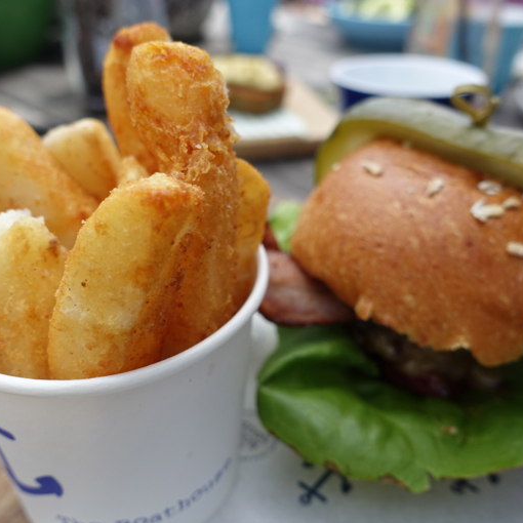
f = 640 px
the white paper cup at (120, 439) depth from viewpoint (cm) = 15.7
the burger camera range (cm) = 20.5
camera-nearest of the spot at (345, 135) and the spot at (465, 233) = spot at (465, 233)
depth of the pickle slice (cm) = 21.8
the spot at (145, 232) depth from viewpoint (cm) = 12.4
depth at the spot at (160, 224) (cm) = 12.3
